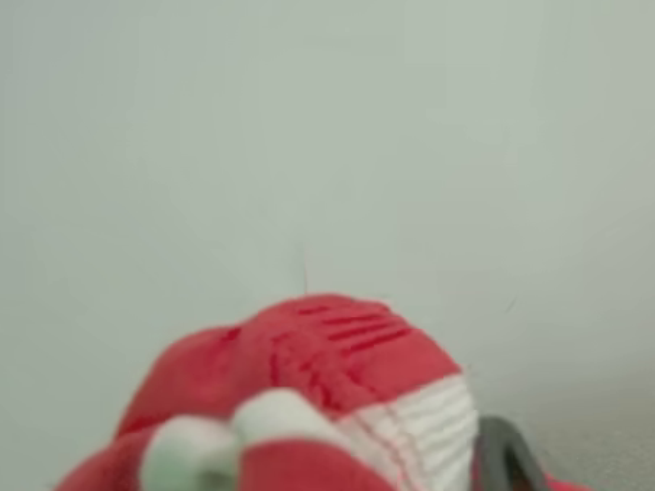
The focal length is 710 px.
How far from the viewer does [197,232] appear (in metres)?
0.649

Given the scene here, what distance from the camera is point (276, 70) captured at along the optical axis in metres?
0.637

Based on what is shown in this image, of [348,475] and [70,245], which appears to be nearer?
[348,475]

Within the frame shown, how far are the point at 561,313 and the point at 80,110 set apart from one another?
0.613 metres

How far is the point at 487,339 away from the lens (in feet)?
2.795

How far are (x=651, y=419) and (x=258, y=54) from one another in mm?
472

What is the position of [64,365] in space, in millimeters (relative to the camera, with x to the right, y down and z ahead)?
(-228, 106, 630)

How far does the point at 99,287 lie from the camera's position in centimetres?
62.4

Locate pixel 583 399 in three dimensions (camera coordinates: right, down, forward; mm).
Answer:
(370, 217, 963)

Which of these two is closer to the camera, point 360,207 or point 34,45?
point 34,45

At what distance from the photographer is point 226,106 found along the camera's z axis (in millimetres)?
627

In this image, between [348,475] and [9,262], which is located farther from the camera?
[9,262]

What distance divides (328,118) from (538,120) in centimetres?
25.0

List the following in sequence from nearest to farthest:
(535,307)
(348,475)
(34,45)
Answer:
(348,475) → (34,45) → (535,307)

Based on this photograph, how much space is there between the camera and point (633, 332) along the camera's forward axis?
975 mm

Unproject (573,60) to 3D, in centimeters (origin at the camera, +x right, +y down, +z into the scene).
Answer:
(26.3, -19.6, 77.3)

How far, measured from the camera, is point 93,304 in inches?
24.65

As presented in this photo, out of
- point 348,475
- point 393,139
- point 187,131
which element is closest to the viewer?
point 348,475

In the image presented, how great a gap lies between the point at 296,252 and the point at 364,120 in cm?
13.8

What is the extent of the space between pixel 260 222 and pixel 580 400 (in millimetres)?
563

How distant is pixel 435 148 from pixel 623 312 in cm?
41.7

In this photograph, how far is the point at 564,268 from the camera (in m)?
0.871

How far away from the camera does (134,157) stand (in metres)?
0.606
